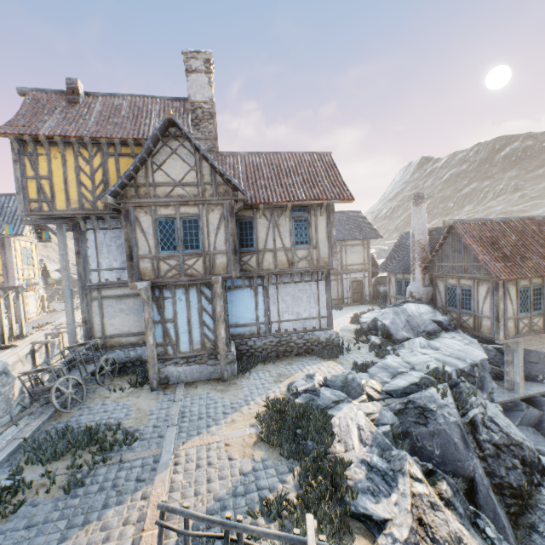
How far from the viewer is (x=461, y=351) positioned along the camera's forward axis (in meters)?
11.8

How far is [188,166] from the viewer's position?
1033cm

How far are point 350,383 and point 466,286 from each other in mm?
10017

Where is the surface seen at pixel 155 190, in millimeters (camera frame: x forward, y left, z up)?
(10172, 4371, 3067)

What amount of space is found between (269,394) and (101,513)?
17.2ft

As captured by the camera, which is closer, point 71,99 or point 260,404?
point 260,404

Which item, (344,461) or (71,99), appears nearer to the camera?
(344,461)

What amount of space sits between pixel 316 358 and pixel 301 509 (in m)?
7.80

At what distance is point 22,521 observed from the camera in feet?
16.9

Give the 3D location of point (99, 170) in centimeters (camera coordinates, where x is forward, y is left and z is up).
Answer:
(1133, 720, 423)

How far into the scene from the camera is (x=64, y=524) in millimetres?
5031

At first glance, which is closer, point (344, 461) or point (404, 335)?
point (344, 461)

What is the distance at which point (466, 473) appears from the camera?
22.5ft

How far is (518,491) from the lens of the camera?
796 cm

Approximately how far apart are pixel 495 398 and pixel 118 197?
1931 centimetres

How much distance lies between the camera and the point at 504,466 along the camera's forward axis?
7961mm

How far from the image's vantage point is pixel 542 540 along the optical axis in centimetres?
719

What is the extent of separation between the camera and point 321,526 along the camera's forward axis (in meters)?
4.48

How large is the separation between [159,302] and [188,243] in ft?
8.34

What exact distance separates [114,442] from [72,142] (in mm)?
10981

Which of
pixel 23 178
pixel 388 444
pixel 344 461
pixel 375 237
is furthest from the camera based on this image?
pixel 375 237

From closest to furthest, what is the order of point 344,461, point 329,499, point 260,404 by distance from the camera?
point 329,499
point 344,461
point 260,404

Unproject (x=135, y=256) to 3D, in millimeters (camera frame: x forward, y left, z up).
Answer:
(10125, 5078, 585)
